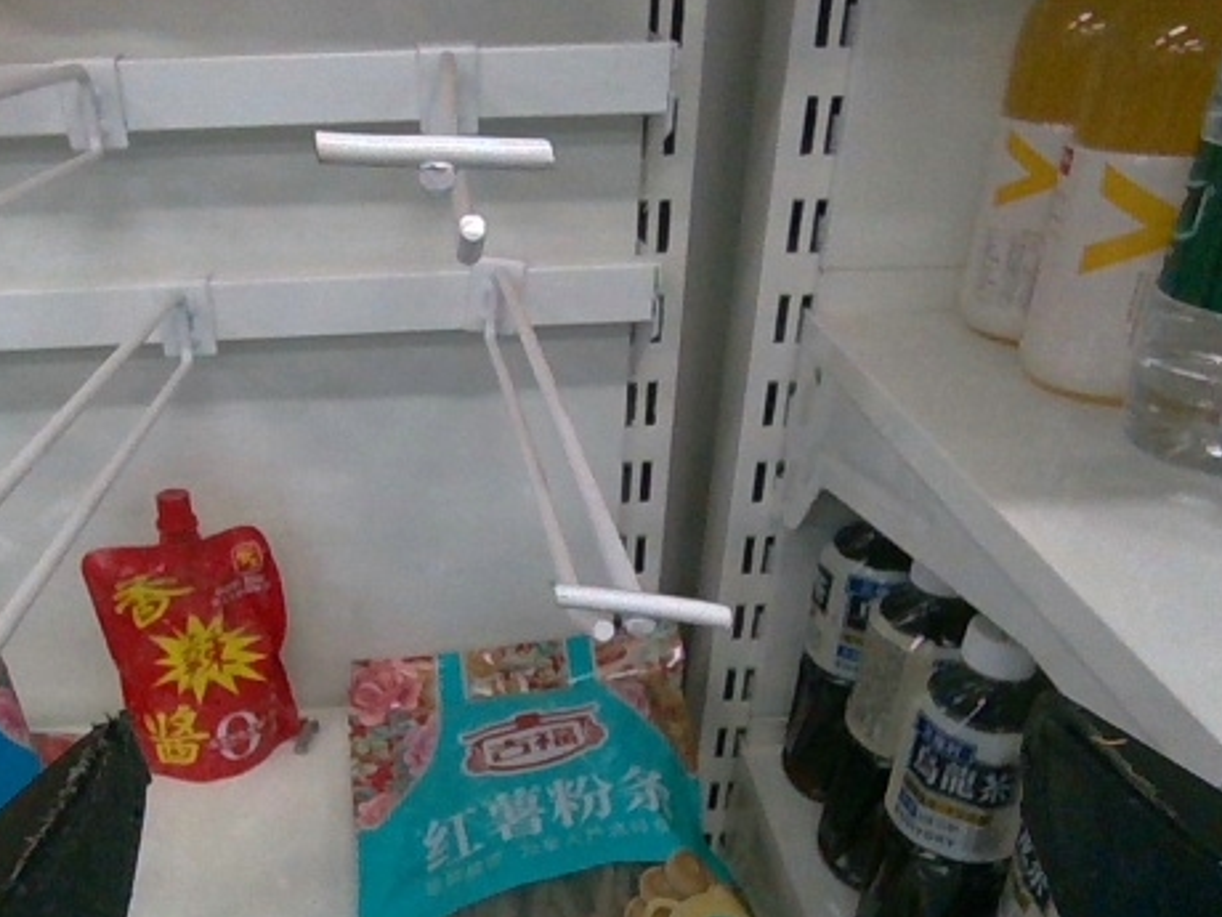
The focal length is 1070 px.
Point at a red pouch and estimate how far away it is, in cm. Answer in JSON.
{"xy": [187, 604], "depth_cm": 55.3}
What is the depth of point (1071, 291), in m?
0.432
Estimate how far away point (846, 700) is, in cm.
59.9
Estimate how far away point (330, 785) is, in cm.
59.1
